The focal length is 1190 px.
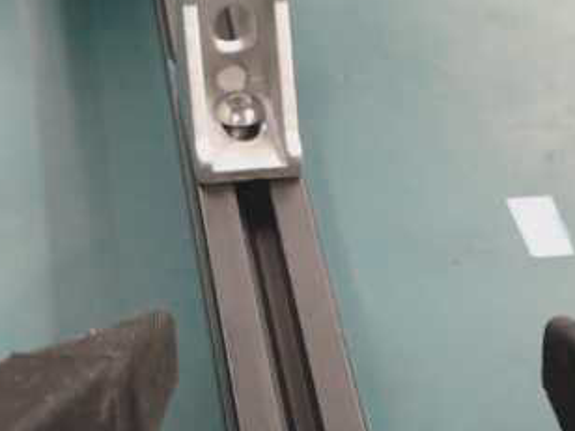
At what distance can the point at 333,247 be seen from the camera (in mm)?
249

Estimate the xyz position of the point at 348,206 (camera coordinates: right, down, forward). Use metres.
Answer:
(0.013, -0.002, 0.258)

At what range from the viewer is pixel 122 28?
0.957 feet

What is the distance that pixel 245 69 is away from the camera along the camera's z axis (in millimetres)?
219

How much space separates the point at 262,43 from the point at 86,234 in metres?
0.06

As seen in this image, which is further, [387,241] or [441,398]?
[387,241]

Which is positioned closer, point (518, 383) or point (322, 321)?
point (322, 321)

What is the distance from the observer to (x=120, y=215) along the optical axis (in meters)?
0.25

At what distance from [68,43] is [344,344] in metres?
0.13

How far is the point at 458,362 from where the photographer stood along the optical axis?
230mm

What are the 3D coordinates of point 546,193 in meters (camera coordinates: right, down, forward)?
(0.058, -0.005, 0.265)

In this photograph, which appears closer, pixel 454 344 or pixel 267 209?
pixel 267 209

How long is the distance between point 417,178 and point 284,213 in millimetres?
68

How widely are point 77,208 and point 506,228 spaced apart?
0.09m

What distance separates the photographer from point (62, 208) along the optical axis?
0.25 metres

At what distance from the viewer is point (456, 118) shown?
280 mm

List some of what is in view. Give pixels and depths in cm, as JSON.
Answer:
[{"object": "fitting", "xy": [241, 69], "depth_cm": 21.8}]

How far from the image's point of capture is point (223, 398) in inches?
7.29
